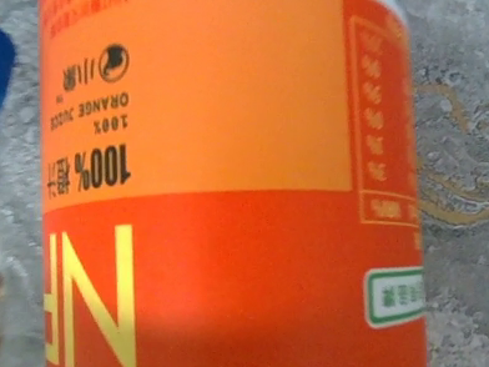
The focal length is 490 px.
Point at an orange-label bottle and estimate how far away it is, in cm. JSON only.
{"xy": [233, 226], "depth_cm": 5.2}
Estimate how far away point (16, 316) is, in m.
0.116
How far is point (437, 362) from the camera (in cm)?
10.3
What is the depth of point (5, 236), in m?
0.118
